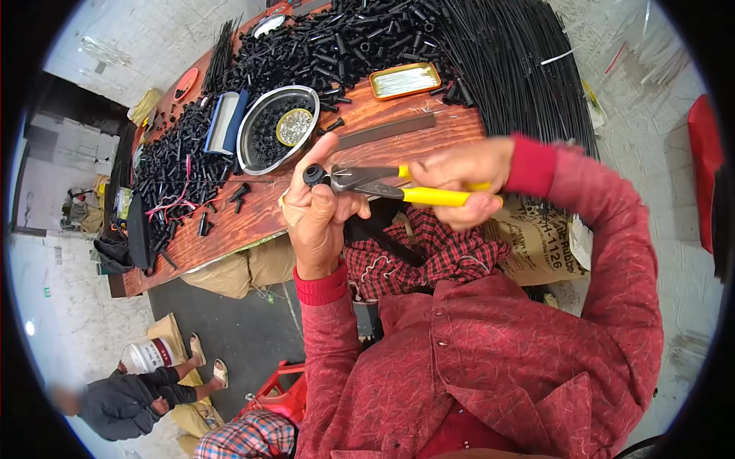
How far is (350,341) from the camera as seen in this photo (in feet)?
1.116

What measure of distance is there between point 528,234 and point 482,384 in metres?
0.740

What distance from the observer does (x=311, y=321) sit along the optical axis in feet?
1.002

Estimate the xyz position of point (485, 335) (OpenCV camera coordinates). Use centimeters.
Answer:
(12.3, 12.1, 21.2)

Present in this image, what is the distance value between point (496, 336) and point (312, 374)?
248 mm

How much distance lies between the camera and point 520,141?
0.208 metres

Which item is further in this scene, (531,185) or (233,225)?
(233,225)

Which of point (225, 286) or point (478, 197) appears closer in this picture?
point (478, 197)

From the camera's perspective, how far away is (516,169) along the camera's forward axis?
0.214 m

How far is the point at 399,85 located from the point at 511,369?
1.705ft

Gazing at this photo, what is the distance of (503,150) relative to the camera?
0.688 feet

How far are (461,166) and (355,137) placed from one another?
0.314 metres

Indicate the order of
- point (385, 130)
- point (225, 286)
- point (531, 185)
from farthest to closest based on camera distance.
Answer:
point (225, 286) → point (385, 130) → point (531, 185)

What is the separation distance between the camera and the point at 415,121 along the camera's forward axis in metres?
0.436

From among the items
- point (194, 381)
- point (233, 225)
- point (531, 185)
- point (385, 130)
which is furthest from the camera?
point (194, 381)

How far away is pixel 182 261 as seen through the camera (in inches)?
21.77

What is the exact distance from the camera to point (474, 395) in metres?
0.132

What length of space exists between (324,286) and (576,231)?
569 millimetres

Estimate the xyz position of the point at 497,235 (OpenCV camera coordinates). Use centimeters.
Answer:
(51.9, 5.2, 87.3)

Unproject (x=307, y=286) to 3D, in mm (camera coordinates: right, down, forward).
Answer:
(-79, 78, 275)

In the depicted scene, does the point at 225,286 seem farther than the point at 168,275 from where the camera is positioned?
Yes

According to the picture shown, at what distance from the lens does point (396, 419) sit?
0.516 feet

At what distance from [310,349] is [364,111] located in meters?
0.464
